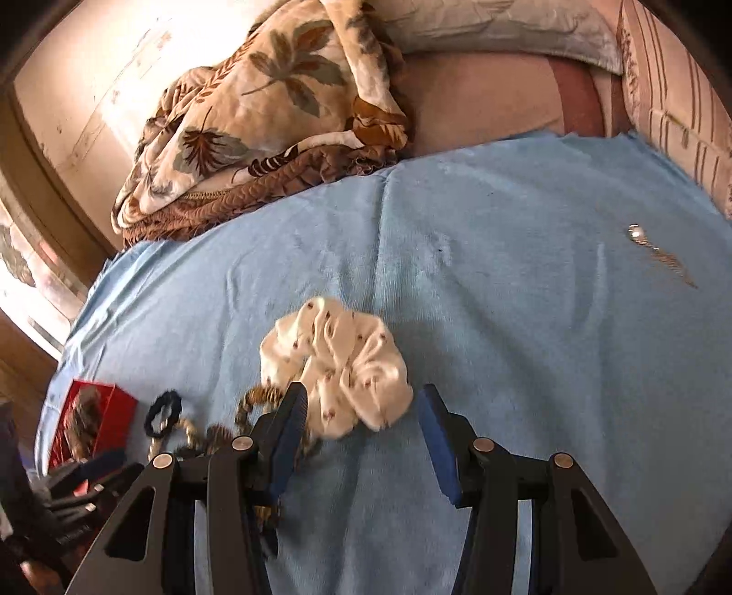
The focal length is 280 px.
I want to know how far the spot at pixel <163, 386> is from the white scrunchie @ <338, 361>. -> about 221 millimeters
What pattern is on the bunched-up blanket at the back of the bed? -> Brown leaves on a beige background
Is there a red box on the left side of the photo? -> Yes, there is a red box on the left side.
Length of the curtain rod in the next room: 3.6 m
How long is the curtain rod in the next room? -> The curtain rod in the next room is 3.6 m long.
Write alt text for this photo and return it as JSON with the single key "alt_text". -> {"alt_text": "A robot gripper over a bed with a blue sheet, with hair accessories between and beside its jaws and a folded blanket and pillows behind."}
